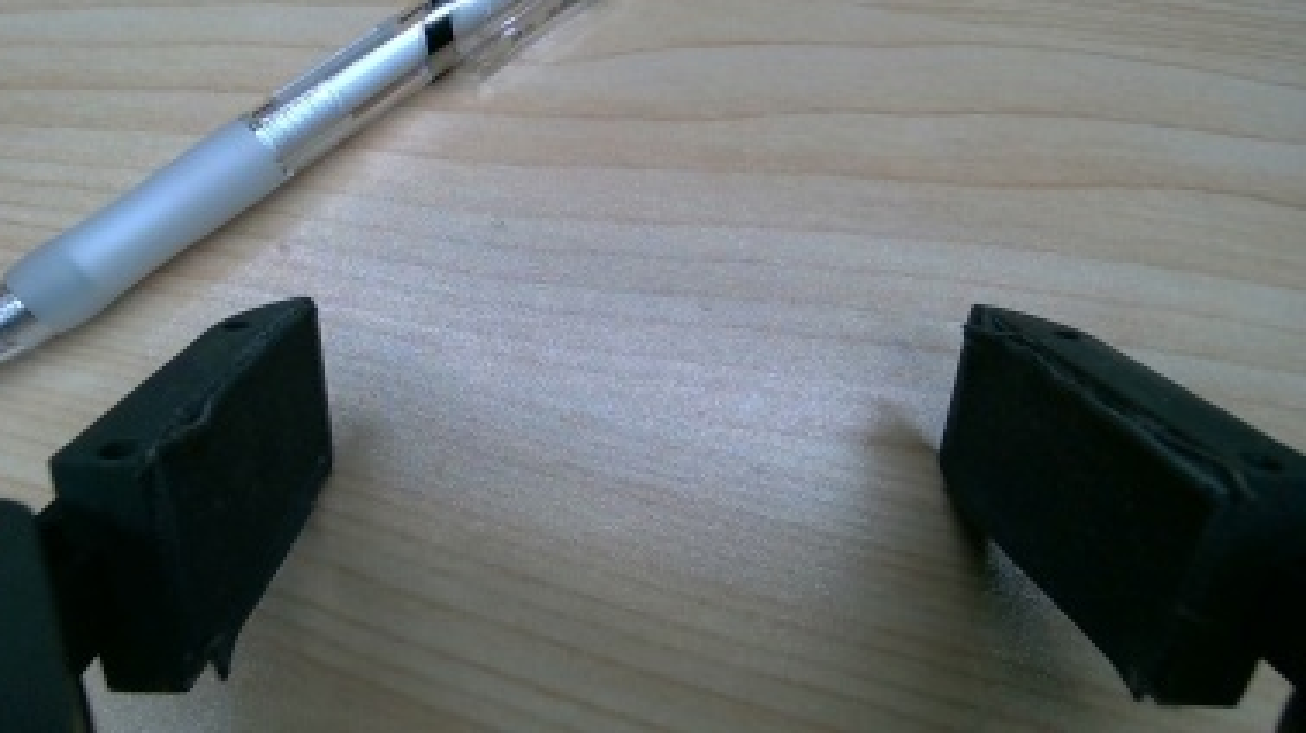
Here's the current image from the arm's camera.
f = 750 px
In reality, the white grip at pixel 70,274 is 0.010 m wide.
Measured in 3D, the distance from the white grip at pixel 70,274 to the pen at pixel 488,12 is 0.076 m.
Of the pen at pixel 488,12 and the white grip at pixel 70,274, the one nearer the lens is the white grip.
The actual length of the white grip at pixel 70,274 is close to 0.038 m.
